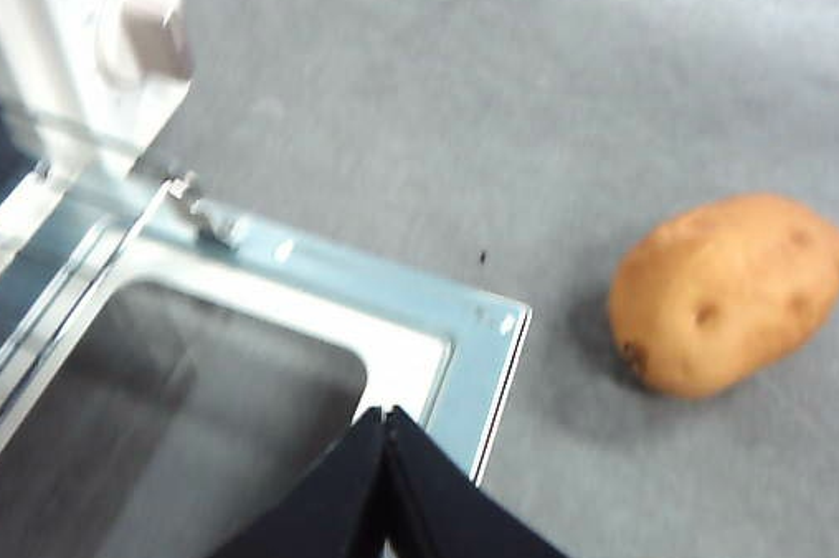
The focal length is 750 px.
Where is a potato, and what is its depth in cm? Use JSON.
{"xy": [737, 279], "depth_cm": 24.8}
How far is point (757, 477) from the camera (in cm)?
27.0
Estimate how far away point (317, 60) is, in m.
0.37
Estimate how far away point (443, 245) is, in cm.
31.4
